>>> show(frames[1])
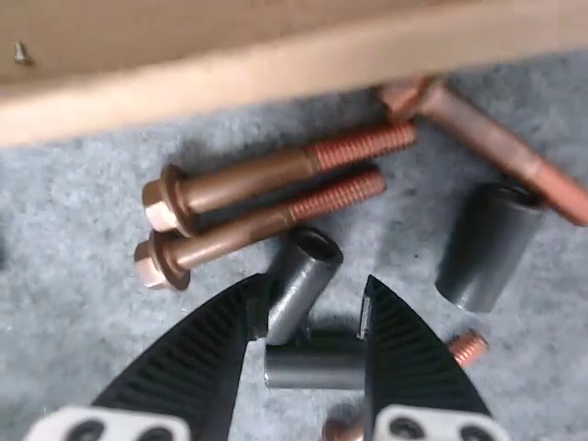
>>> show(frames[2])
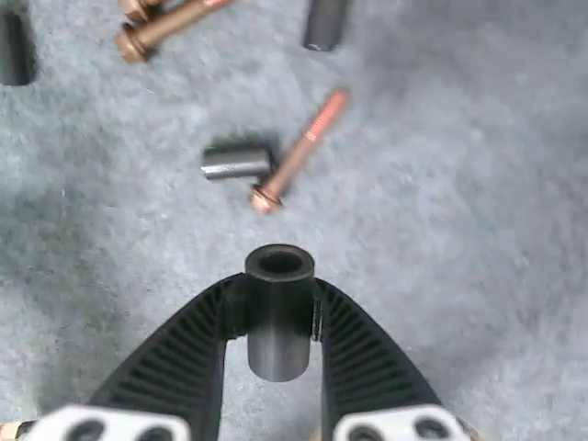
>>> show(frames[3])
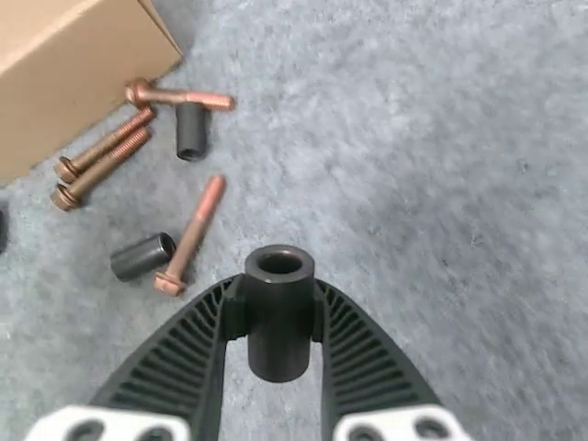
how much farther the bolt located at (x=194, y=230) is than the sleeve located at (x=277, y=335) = 121 millimetres.
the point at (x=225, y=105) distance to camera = 264 millimetres.
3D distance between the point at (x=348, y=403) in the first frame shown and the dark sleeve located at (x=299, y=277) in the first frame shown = 70 millimetres.
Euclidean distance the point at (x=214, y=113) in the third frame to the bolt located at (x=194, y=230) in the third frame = 83 millimetres.
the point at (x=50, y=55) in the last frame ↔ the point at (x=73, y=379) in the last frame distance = 190 millimetres.
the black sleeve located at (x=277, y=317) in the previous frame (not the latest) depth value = 117 millimetres.
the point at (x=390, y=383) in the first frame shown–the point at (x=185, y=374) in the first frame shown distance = 43 millimetres.
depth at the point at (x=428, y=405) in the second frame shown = 81 millimetres.
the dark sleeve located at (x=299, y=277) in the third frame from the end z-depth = 113 millimetres.
